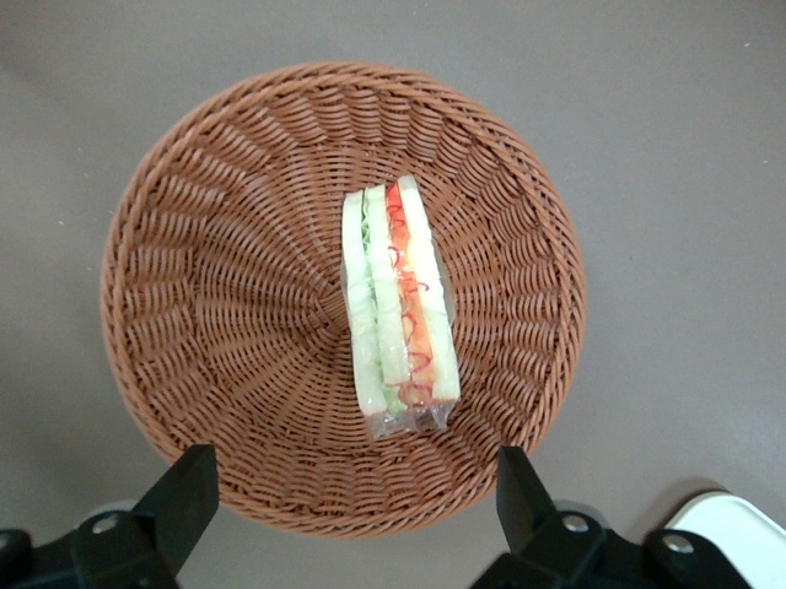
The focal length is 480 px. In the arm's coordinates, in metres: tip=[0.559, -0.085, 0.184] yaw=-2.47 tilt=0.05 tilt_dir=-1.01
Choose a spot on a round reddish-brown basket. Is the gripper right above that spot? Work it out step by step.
Round reddish-brown basket: at (225, 315)
Spot straight below the gripper: (368, 403)
Error right in the picture: about -0.104 m
Error up in the picture: about 0.023 m
Picture right, in the arm's axes = (cos(yaw), sin(yaw)) = (cos(-2.47), sin(-2.47)) = (-0.783, -0.622)
Picture up, in the arm's axes = (-sin(yaw), cos(yaw)) = (0.622, -0.783)
Move = error right * picture right + error up * picture up = -0.104 * (-0.783, -0.622) + 0.023 * (0.622, -0.783) = (0.096, 0.047) m
Goal = tip + move = (0.559, -0.085) + (0.096, 0.047) = (0.655, -0.038) m
Distance to move = sqrt(0.096^2 + 0.047^2) = 0.107 m
Lined up (within 0.02 m)? 0.107 >= 0.02, so no
